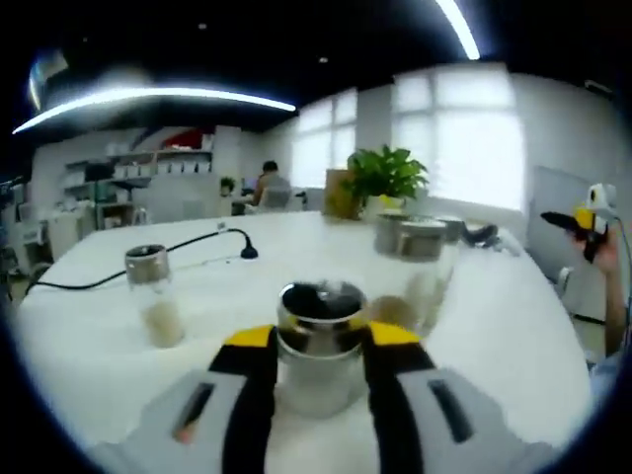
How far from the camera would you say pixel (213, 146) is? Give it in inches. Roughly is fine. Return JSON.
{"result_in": 167}
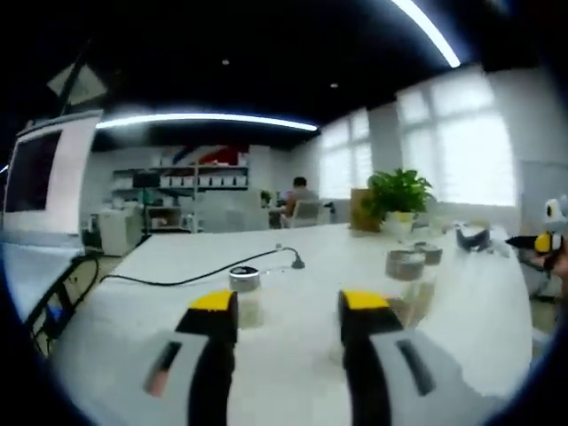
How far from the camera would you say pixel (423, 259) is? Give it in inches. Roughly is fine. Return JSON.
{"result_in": 7}
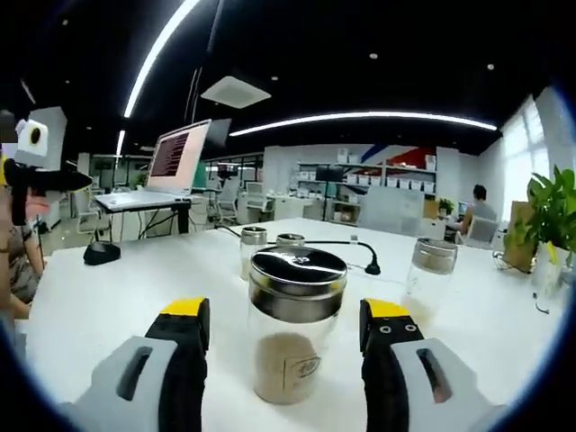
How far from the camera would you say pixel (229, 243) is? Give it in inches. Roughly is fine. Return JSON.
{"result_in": 21}
